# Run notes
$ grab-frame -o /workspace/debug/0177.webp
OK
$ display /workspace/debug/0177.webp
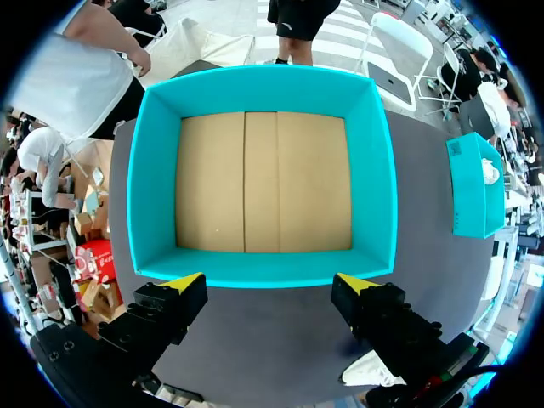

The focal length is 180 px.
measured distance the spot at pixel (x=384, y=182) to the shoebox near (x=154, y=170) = 36 cm
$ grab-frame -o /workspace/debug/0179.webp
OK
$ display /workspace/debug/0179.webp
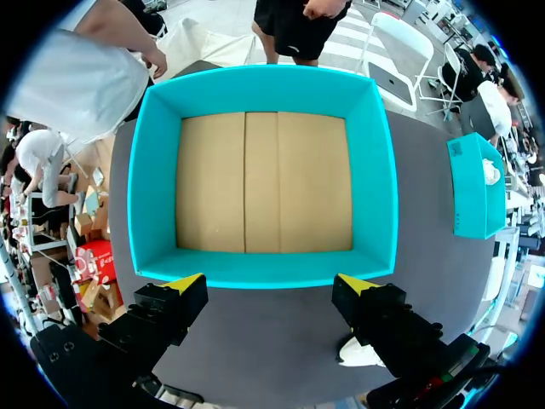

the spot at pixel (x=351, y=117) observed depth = 30 cm
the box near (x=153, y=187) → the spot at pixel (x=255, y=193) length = 18 cm
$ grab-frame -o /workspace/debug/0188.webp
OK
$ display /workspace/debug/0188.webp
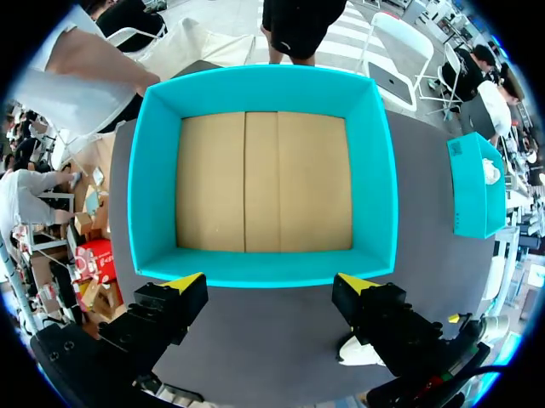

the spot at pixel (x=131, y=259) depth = 34 cm
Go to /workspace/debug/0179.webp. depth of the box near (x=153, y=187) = 25 cm
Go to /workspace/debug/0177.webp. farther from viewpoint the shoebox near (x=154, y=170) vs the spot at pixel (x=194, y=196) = the spot at pixel (x=194, y=196)
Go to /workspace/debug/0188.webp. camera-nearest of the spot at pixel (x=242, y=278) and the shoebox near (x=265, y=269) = the spot at pixel (x=242, y=278)
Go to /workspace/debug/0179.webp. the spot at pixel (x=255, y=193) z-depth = 33 cm
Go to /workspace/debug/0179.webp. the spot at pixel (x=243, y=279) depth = 21 cm
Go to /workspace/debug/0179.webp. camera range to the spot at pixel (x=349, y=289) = 9 cm
